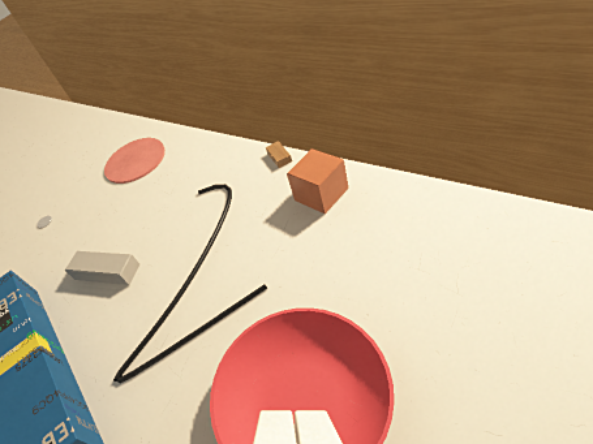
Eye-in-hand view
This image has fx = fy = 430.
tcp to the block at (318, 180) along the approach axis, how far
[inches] 14.2
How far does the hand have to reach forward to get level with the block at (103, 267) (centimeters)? 37.9
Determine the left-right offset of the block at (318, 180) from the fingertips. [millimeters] right by 61
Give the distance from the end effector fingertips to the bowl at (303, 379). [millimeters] 274
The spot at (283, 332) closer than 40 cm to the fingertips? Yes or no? Yes
